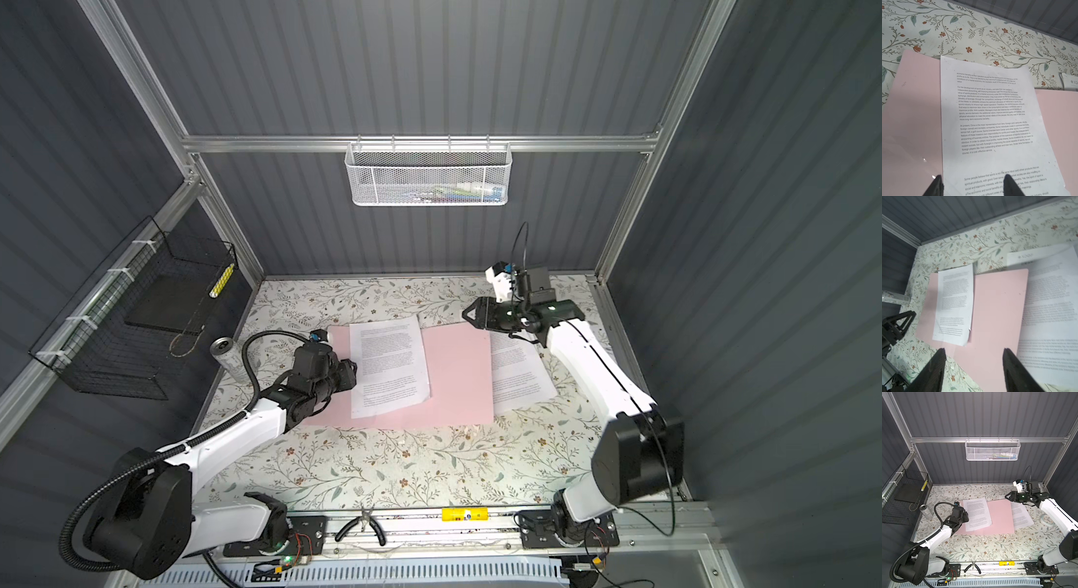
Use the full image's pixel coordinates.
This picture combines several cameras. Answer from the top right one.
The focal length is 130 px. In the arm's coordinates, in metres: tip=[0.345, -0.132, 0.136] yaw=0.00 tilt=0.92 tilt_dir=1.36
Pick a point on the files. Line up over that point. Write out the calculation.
Files: at (991, 124)
Where the gripper would land: (952, 177)
Offset right in the image ≈ 0.072 m
Offset up in the image ≈ 0.086 m
Image right, in the arm's axes = (cos(yaw), sin(yaw)) = (cos(0.00), sin(0.00)) = (1.000, 0.000)
Image up, in the arm's axes = (-sin(yaw), cos(yaw)) = (0.000, 1.000)
Move = offset right × image right + offset up × image up = 0.072 × (1.000, 0.000) + 0.086 × (0.000, 1.000) = (0.072, 0.086) m
Goal = tip + move = (0.345, -0.132) + (0.072, 0.086) = (0.417, -0.046) m
Distance to move = √(0.072² + 0.086²) = 0.112 m
Lined up already (within 0.02 m)? 0.112 ≥ 0.02, so no
